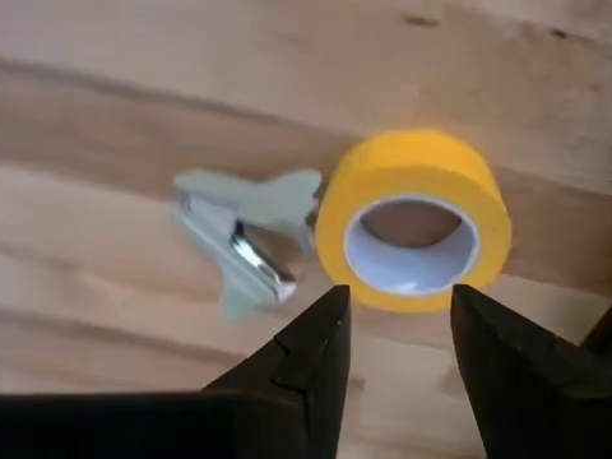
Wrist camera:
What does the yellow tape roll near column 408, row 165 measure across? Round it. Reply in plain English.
I'd put it at 2 inches.
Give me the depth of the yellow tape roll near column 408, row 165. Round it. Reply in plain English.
5 inches.
